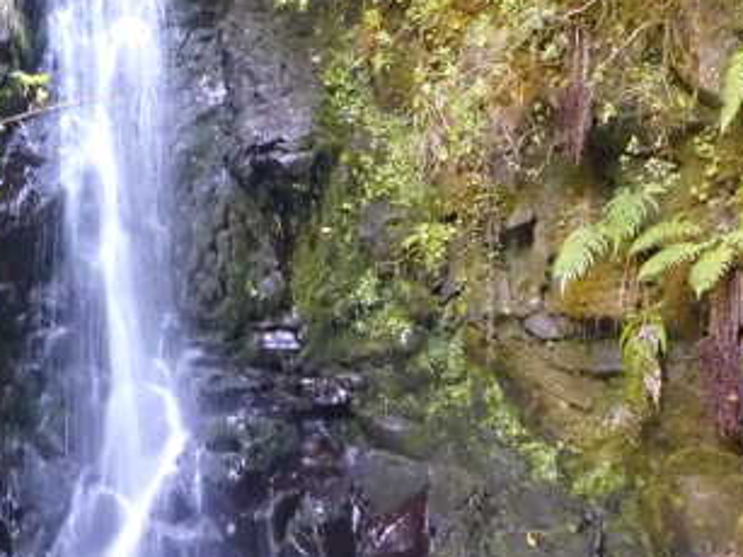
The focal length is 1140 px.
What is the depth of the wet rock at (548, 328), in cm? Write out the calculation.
Edge pixels: (522, 323), (574, 329)
Actual span ≈ 38.6 cm
Span in pixels = √((574 − 522)² + (329 − 323)²) = 52 px
Depth = focal length × actual span / span in pixels = 1140 × 38.6 / 52 = 846.2 cm
